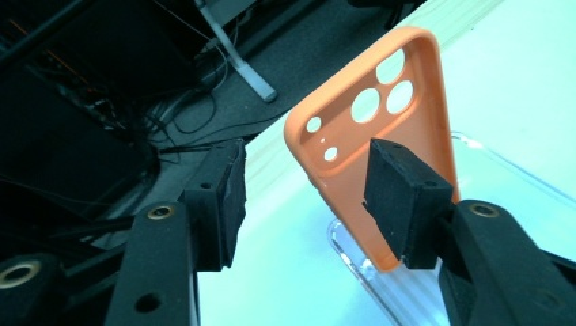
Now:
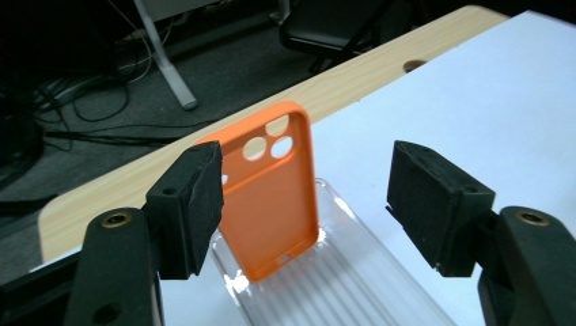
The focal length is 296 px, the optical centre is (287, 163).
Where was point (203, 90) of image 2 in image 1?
[279, 79]
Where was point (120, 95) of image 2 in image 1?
[208, 104]
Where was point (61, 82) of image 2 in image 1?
[161, 105]
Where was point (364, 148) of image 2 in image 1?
[495, 86]
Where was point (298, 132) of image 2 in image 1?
[419, 71]
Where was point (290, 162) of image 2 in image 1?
[412, 116]
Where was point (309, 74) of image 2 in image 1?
[387, 30]
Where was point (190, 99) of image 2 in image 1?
[270, 91]
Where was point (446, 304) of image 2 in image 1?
out of view
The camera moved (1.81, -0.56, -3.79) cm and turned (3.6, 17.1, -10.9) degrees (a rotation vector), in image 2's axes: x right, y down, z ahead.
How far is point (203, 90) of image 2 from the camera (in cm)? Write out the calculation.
Match in image 1: (279, 79)
Lens distortion: small
Without the rotation = (279, 79) rotated by (-3.6, -17.1, 10.9) degrees = (204, 87)
Shift in y = 87 - 90 = -3 px, too small to triangulate
Depth by eye ~ 143.3 cm
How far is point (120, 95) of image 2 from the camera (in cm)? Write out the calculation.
Match in image 1: (208, 104)
Lens distortion: small
Without the rotation = (208, 104) rotated by (-3.6, -17.1, 10.9) degrees = (117, 92)
Shift in x = 117 - 120 = -3 px, too small to triangulate
Depth by eye ~ 143.5 cm
